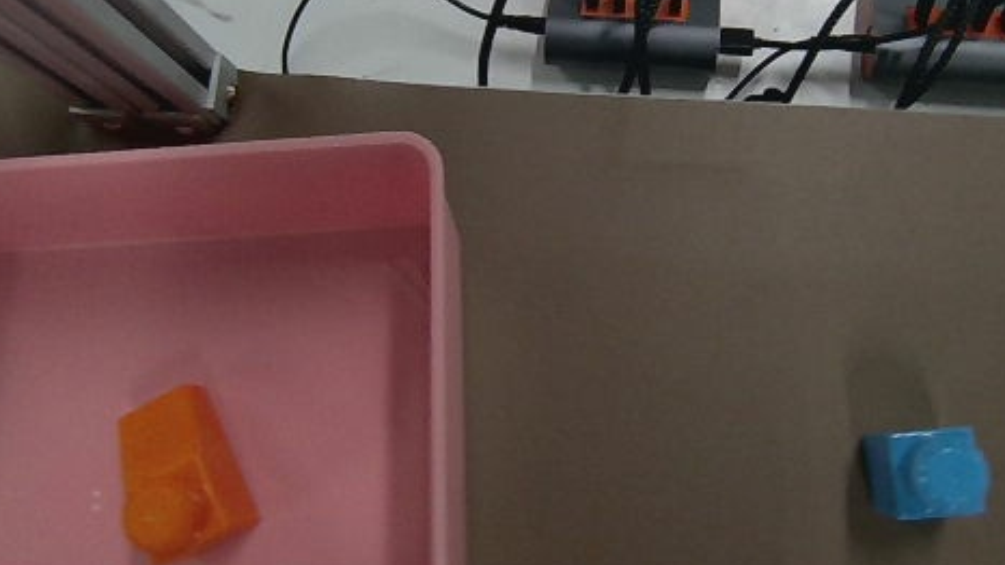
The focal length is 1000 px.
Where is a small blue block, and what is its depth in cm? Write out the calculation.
Position in the image: (932, 473)
Edge pixels: (924, 432), (931, 518)
Span in the image = √((931 - 924)² + (518 - 432)²) = 86 px
Real span ≈ 3.0 cm
Distance = focal length × real span / span in the image = 1000 × 3.0 / 86 = 34.9 cm
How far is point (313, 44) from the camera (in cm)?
58.1
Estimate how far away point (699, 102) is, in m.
0.446
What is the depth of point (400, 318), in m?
0.428
